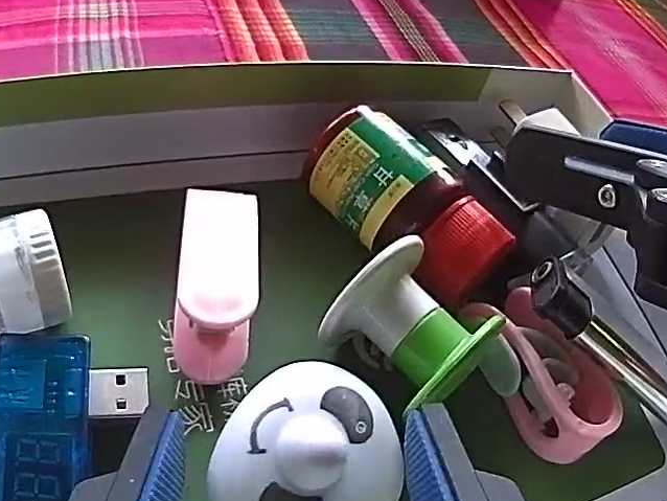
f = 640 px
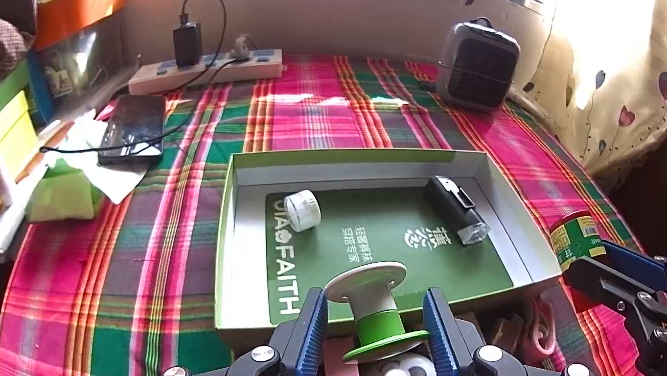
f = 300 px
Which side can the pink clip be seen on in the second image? right
